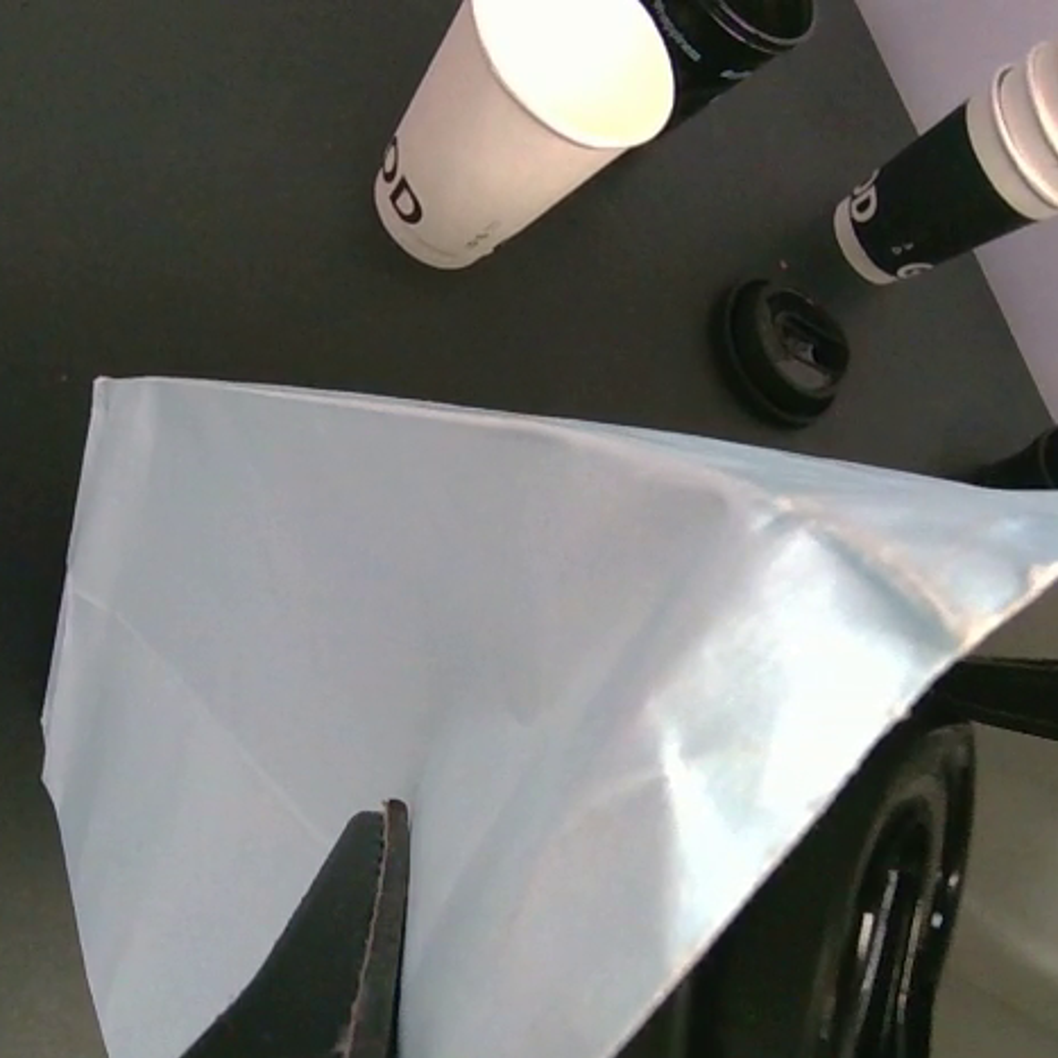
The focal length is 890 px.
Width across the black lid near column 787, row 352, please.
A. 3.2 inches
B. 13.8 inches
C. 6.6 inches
A
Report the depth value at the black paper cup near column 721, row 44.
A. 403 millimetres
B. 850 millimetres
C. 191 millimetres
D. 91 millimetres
A
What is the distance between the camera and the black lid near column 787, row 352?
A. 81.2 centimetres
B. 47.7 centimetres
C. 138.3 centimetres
B
